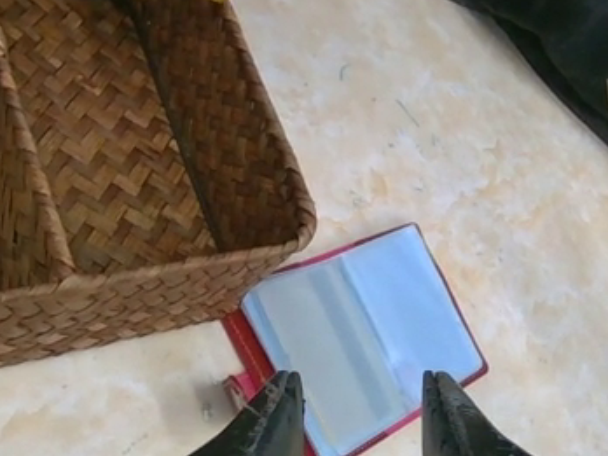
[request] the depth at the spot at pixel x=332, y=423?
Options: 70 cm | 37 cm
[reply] 37 cm
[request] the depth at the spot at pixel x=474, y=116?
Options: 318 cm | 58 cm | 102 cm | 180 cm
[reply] 58 cm
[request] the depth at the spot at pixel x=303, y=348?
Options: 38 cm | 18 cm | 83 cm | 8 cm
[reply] 38 cm
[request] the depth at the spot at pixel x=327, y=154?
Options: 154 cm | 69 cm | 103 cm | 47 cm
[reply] 47 cm
